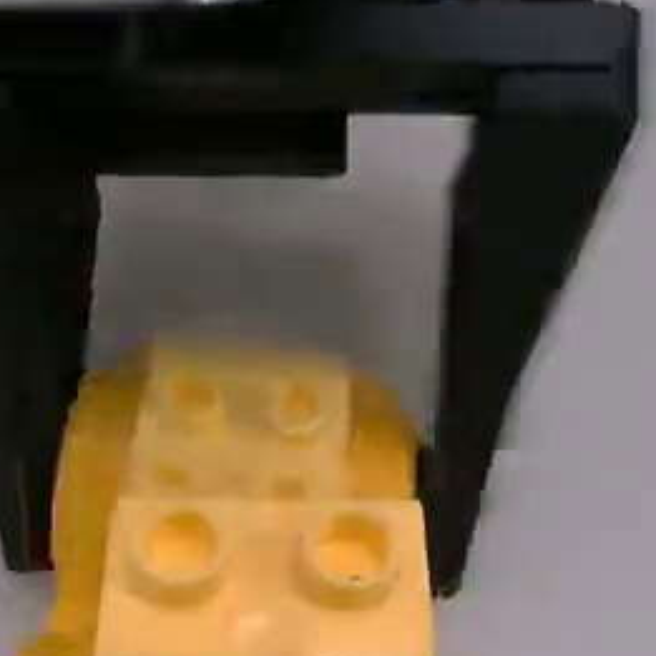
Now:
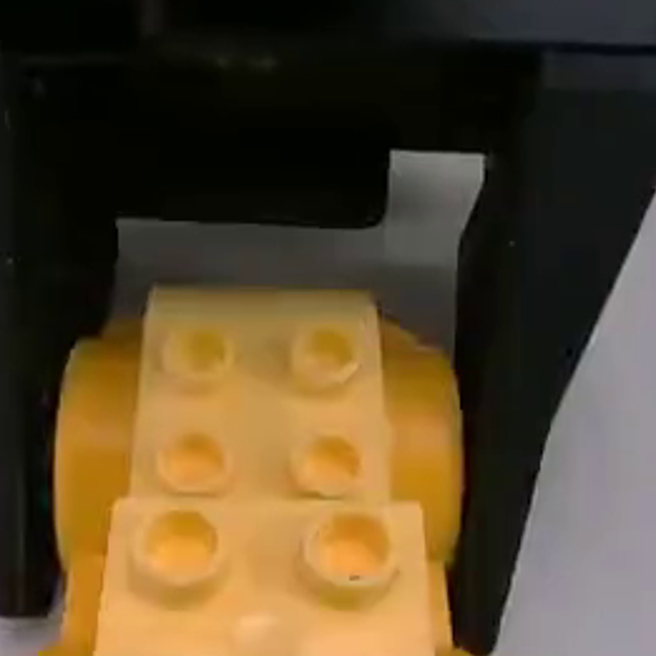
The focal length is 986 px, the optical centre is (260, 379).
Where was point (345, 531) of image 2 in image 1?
moved
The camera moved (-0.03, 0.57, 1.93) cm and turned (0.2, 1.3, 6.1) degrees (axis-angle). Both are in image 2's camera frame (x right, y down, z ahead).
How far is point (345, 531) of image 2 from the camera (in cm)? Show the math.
Match in image 1: it moved, so can't triangulate
Estimated depth ≈ 9.8 cm
